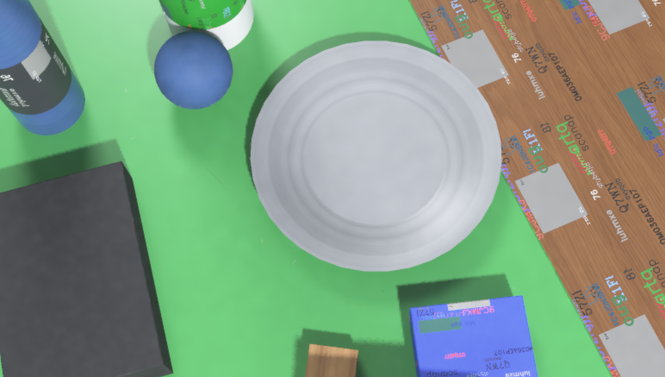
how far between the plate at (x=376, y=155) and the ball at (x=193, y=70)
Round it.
6 inches.
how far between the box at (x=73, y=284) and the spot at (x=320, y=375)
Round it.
8 inches.
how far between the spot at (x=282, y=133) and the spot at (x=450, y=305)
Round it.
8 inches.
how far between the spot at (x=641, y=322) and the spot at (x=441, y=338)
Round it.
31 inches.
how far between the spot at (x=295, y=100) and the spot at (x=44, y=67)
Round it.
8 inches.
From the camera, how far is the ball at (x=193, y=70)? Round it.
28 inches.
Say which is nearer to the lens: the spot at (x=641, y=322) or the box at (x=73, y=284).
The box at (x=73, y=284).
